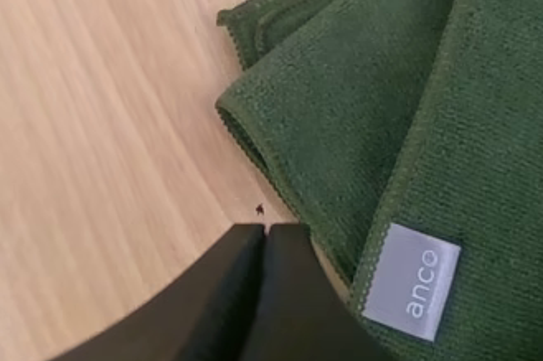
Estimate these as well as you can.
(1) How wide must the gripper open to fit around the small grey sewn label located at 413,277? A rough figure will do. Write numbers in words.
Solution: twenty-seven millimetres
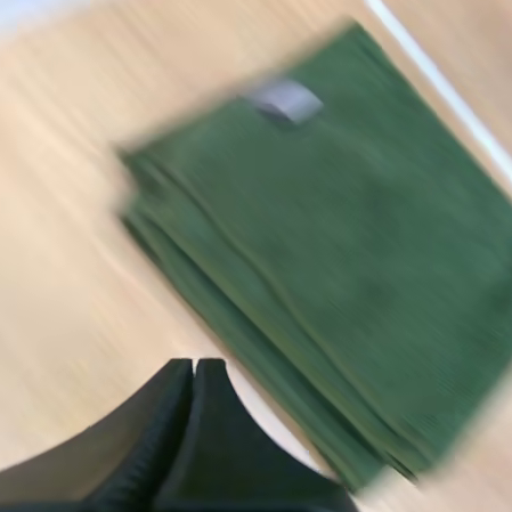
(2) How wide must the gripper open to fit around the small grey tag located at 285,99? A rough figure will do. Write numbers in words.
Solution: thirty-seven millimetres
